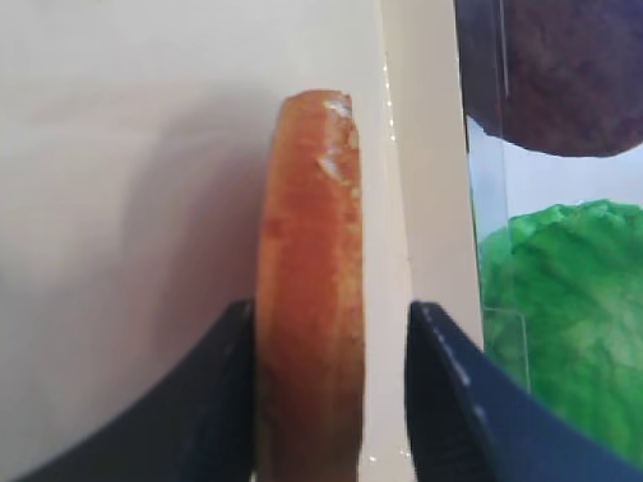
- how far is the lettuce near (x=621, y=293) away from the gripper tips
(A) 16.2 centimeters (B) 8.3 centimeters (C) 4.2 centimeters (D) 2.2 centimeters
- A
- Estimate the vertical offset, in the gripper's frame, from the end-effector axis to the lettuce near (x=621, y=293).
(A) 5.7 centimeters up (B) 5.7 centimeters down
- B
